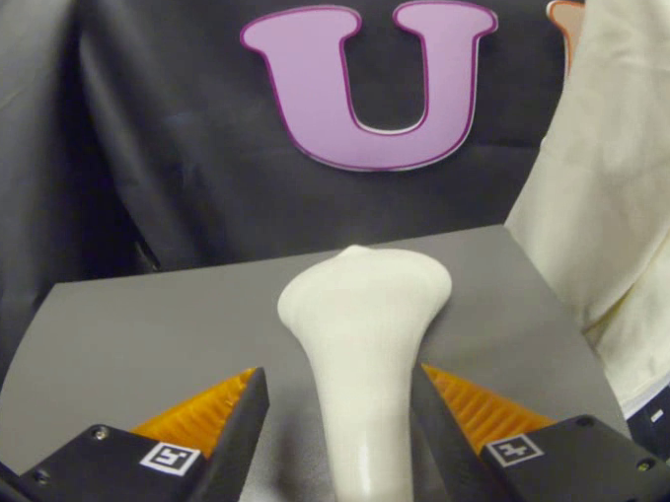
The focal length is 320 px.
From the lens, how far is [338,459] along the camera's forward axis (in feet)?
0.408

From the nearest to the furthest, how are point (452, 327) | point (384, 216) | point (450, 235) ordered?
point (452, 327) < point (450, 235) < point (384, 216)

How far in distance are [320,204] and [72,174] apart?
14.98 inches

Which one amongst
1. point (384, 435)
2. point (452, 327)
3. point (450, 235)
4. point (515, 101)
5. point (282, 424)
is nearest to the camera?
point (384, 435)

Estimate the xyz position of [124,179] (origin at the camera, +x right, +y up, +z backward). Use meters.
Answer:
(-0.291, 0.112, -0.368)

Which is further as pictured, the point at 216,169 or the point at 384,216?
the point at 384,216

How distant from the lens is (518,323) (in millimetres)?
195

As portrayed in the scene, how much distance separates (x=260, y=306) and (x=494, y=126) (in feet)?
1.424

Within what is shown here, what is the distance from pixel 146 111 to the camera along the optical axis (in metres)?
0.333

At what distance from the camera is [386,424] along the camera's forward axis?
134mm

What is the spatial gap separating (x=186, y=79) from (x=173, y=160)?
0.133 meters

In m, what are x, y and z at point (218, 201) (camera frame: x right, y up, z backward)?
(-0.183, 0.088, -0.479)

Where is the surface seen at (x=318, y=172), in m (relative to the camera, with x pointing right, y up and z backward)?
(-0.026, 0.137, -0.477)

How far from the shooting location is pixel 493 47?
315mm

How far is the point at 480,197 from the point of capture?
1.672ft

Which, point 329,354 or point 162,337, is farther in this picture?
point 162,337

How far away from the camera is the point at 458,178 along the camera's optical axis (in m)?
0.483

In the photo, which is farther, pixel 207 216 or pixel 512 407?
pixel 207 216

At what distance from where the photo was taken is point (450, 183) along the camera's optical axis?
492mm

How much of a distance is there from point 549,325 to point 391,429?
0.464 ft

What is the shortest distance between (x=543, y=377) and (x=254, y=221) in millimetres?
468

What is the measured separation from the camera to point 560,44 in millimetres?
292

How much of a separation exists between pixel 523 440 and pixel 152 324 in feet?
0.895
